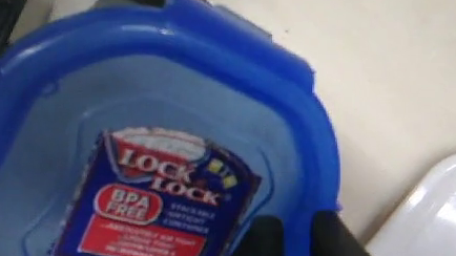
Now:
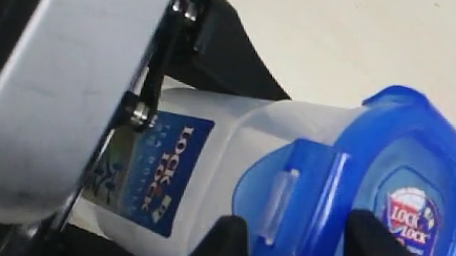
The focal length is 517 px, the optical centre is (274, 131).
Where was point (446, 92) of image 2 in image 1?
out of view
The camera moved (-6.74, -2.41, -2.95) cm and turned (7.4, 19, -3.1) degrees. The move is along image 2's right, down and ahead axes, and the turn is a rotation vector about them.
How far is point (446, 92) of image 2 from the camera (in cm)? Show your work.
Match in image 1: out of view, so can't triangulate
Depth ≈ 32.2 cm
